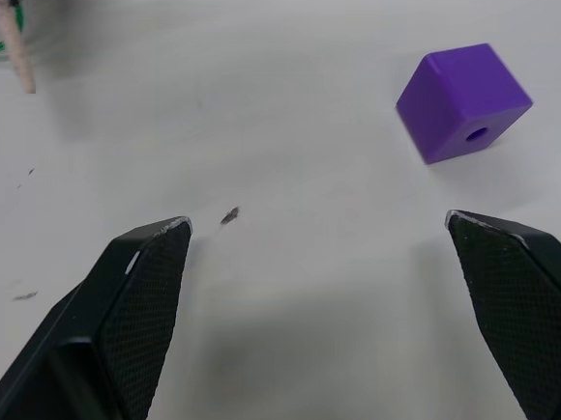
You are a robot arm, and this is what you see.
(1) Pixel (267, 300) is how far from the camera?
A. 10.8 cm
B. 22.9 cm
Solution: A
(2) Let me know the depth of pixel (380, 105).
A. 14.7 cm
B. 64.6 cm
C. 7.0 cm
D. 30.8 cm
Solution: A
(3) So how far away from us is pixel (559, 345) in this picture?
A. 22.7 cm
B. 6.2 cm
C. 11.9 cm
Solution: B
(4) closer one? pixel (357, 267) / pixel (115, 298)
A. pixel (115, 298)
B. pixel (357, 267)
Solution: A
